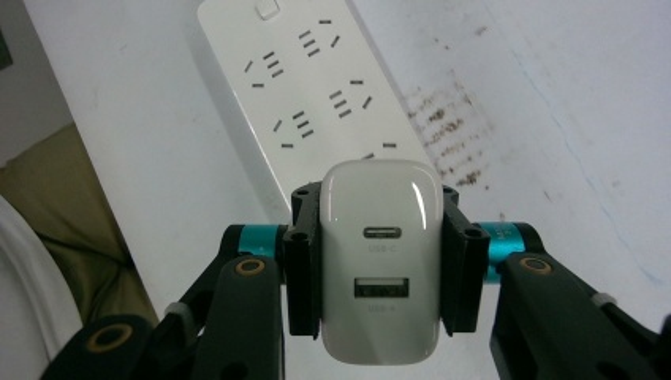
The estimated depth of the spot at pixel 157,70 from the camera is 253 millimetres.
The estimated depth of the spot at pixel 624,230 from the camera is 203 millimetres.
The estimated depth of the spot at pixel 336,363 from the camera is 228 millimetres.
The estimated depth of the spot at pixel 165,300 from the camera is 248 millimetres.
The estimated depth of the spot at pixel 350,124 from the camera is 201 millimetres.
